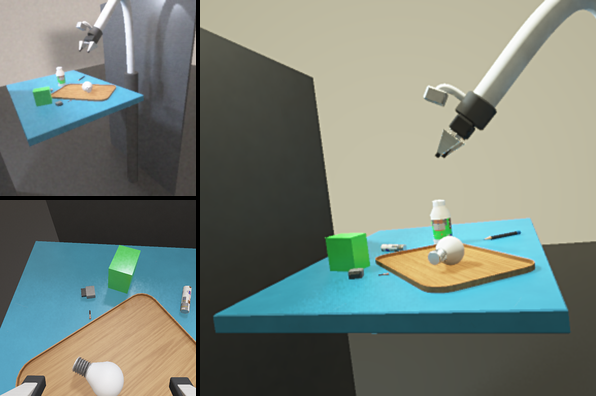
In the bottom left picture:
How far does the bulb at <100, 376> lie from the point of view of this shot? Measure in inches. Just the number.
8.6
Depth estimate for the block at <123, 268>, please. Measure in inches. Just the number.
11.6
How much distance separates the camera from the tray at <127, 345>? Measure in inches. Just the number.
11.3
